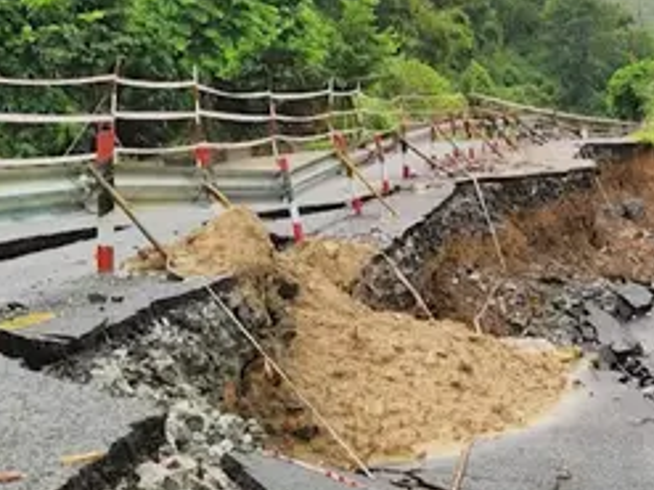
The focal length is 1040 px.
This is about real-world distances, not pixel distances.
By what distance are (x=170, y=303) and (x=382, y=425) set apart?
173cm

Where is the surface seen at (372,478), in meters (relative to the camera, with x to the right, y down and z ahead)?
(0.27, 1.35, 6.17)

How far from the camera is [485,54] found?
4558 centimetres

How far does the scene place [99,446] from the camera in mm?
3838

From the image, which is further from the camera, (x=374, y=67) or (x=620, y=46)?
(x=620, y=46)

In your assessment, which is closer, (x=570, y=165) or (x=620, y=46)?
(x=570, y=165)

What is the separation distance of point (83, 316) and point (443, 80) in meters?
27.5

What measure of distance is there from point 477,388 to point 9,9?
9694 millimetres

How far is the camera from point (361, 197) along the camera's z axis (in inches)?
540

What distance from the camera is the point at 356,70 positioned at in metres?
27.7

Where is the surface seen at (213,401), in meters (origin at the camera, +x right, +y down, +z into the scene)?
(-0.64, 0.89, 6.11)

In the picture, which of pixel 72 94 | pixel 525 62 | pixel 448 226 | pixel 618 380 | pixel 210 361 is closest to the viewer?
pixel 210 361

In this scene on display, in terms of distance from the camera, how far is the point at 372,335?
8.19m

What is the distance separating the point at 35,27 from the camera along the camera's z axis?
15215mm

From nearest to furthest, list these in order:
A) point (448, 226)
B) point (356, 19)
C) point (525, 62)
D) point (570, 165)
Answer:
point (448, 226) < point (570, 165) < point (356, 19) < point (525, 62)

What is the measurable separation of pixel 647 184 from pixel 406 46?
1332cm

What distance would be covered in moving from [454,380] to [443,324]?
141cm

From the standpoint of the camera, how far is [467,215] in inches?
571

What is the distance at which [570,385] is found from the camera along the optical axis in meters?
8.85

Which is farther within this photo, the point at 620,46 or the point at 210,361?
the point at 620,46

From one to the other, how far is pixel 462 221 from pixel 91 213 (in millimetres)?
7637

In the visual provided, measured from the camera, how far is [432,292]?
11660mm

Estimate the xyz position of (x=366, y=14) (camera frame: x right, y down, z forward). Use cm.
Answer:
(111, -640, 2852)
